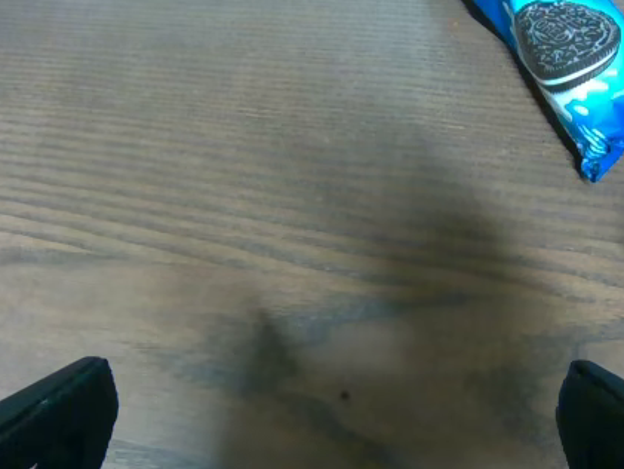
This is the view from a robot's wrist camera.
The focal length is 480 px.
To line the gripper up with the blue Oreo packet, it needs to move 109 millimeters right.
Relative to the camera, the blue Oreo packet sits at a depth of 181 millimeters.
